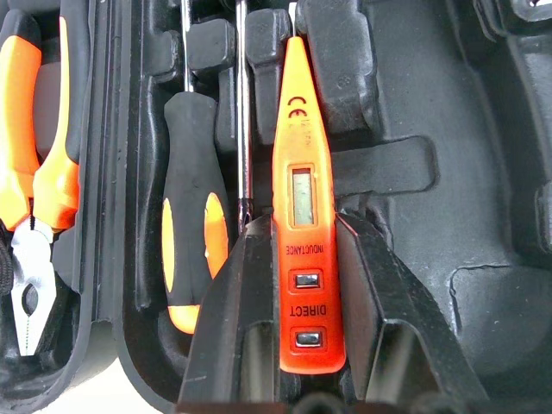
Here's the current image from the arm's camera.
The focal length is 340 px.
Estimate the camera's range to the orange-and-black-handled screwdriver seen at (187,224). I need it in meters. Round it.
0.10 meters
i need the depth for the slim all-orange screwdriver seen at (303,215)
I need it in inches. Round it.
4 inches
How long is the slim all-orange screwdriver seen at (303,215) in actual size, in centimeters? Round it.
10 centimeters
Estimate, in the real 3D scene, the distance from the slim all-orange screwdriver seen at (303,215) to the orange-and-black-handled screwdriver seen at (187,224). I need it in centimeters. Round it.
3 centimeters
